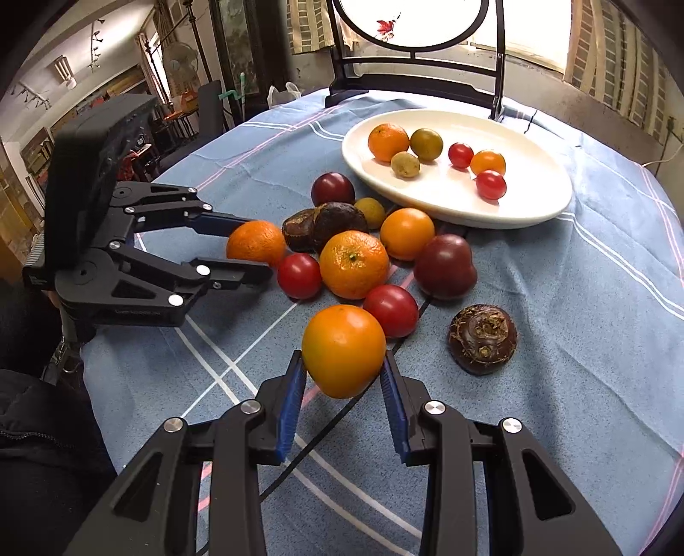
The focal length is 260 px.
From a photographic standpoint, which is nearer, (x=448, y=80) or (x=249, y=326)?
(x=249, y=326)

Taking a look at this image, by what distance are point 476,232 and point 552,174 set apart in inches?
6.04

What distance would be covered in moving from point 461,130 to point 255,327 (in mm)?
356

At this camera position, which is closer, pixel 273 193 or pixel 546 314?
pixel 546 314

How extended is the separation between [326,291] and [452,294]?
3.27 inches

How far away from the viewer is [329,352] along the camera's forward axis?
3.99 inches

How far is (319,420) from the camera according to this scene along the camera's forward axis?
0.13 meters

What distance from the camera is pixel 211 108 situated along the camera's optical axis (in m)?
1.44

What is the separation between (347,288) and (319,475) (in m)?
0.11

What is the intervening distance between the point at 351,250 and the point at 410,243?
42mm

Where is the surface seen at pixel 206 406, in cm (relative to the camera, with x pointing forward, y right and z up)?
(13.7, -8.6, -7.2)

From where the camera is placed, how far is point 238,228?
176 millimetres

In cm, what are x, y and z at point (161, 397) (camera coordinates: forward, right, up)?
(13.9, -12.7, -7.4)

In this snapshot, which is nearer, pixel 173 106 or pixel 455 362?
pixel 455 362

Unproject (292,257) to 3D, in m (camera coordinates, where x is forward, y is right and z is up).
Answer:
(0.172, -0.034, 0.022)

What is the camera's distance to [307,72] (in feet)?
3.89

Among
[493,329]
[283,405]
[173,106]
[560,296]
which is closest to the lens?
[283,405]

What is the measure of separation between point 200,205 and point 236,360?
11.7 centimetres

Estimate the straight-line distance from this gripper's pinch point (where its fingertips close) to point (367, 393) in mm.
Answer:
24

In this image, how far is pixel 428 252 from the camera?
154 mm

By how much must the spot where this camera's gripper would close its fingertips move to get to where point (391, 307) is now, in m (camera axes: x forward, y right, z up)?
(0.012, 0.025, 0.028)

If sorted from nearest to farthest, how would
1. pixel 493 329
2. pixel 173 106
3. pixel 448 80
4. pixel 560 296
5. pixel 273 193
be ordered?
pixel 493 329 → pixel 560 296 → pixel 273 193 → pixel 448 80 → pixel 173 106

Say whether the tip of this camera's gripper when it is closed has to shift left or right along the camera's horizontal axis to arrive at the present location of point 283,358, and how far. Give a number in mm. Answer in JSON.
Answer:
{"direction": "left", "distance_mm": 38}

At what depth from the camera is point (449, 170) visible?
0.25 metres

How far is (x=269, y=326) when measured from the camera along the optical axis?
0.556ft

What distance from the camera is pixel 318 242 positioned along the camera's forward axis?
0.18 m

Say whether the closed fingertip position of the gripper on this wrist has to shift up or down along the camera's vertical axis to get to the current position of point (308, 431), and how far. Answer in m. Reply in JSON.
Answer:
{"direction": "down", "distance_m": 0.038}
